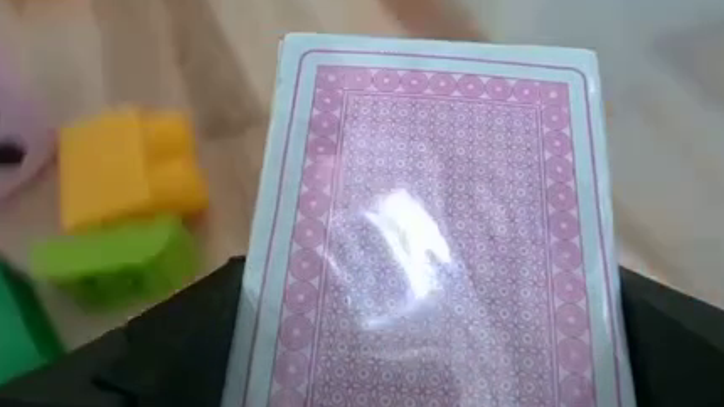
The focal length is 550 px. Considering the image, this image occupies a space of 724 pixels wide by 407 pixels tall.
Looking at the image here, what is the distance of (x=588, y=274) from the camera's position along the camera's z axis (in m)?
0.094

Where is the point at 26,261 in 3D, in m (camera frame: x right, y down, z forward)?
(-0.159, 0.027, 0.261)

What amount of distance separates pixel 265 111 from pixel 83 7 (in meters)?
0.172

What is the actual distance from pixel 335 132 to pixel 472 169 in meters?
0.026

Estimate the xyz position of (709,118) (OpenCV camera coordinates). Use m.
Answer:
(0.172, -0.042, 0.266)

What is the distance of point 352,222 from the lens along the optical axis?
9.8 centimetres

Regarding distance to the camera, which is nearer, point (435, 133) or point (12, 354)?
point (435, 133)

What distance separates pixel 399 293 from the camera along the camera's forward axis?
93 mm

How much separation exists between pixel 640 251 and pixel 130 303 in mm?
223

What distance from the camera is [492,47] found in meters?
0.112

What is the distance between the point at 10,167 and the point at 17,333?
10.6 cm

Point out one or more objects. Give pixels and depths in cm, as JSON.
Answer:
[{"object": "pink-and-white card pack", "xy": [425, 259], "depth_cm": 9.5}]

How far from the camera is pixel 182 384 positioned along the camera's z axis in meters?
0.074

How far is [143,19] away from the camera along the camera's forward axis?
0.354m

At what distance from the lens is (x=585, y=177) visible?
0.332ft

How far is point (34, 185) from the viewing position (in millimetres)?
286

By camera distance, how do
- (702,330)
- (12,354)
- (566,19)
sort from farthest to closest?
(566,19), (12,354), (702,330)

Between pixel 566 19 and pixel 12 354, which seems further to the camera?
pixel 566 19
